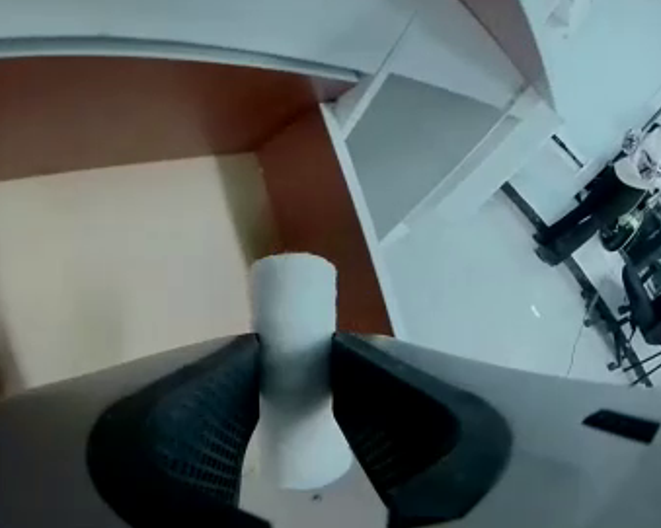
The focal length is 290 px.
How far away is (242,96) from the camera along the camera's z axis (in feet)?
0.485

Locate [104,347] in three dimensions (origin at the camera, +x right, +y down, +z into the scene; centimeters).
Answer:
(-15.7, 6.9, 18.0)

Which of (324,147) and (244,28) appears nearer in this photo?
(244,28)

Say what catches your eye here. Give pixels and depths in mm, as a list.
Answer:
- open desk drawer [78,264]: 172 mm

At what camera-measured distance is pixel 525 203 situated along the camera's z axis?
2.468 metres

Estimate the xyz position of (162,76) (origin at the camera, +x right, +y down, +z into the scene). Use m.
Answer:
(-0.075, -0.082, 0.101)

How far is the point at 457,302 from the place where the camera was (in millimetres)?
1366

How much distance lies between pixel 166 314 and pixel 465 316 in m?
1.373

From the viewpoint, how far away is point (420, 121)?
0.668 metres

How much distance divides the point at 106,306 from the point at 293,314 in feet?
0.546

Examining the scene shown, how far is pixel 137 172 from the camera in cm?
20.1

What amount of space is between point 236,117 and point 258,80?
4.8 cm

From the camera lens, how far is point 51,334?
155mm

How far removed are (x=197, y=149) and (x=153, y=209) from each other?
0.063 meters

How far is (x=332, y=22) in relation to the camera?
114 millimetres

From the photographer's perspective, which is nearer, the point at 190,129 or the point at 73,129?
the point at 73,129

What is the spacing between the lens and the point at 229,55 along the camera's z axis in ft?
0.351

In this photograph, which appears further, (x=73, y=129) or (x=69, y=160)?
(x=69, y=160)
